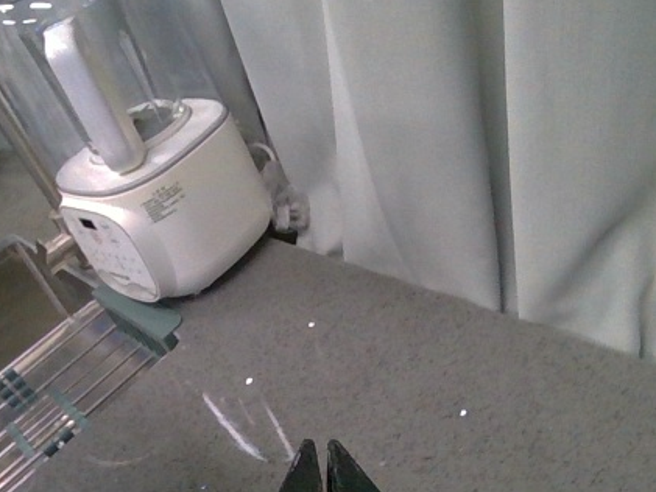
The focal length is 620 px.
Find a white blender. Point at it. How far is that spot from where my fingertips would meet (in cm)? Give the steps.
Where the fingertips would meet: pixel (303, 454), depth ~ 10.0 cm
White blender: pixel (83, 42), depth ~ 58.1 cm
Ahead = object depth - fingertip depth = 58.1 - 10.0 = 48.1 cm
Right of the fingertips ~ -16.9 cm
Down from the fingertips ~ -28.0 cm
Distance = sqrt(ahead**2 + right**2 + down**2) = sqrt(48.1**2 + (-16.9)**2 + (-28.0)**2) = 58.2 cm
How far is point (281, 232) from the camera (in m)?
0.788
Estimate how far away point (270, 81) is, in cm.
64.5
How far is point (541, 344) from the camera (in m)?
0.519
